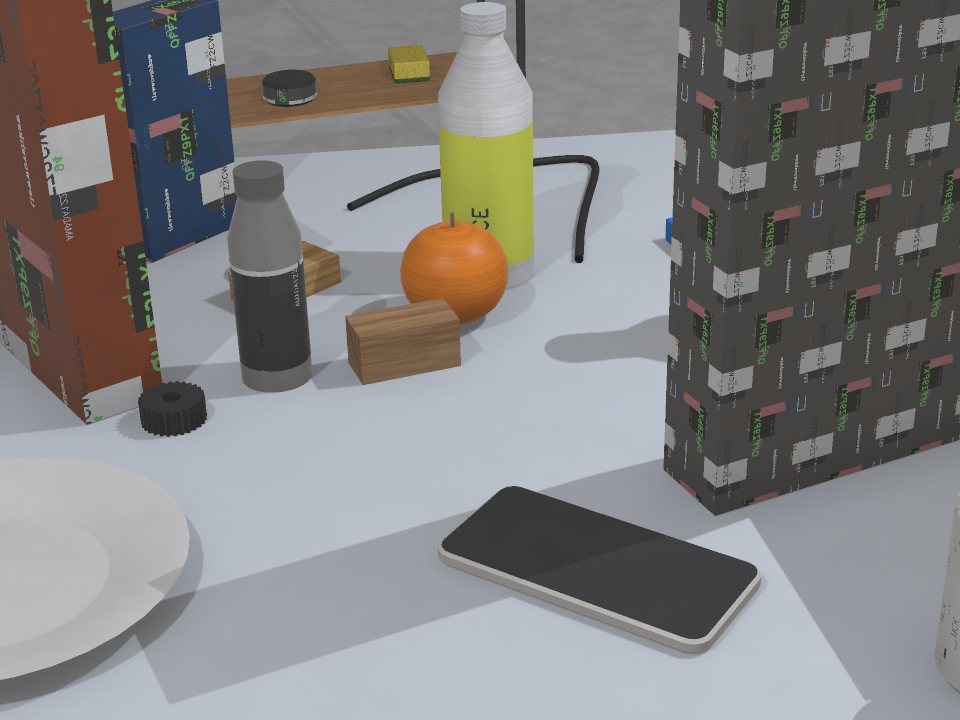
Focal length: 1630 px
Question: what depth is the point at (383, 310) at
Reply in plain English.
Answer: The range from the camera to the point at (383, 310) is 104.0 cm.

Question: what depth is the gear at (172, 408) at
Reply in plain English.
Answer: The range from the camera to the gear at (172, 408) is 97.1 cm.

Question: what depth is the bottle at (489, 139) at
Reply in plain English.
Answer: The range from the camera to the bottle at (489, 139) is 108.2 cm.

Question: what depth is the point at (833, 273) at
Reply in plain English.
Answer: The range from the camera to the point at (833, 273) is 84.8 cm.

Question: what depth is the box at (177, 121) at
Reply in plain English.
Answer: The range from the camera to the box at (177, 121) is 117.0 cm.

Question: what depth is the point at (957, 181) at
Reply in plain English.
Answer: The range from the camera to the point at (957, 181) is 85.9 cm.

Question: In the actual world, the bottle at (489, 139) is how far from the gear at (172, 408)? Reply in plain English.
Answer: A straight line from the bottle at (489, 139) to the gear at (172, 408) would be 28.1 cm long.

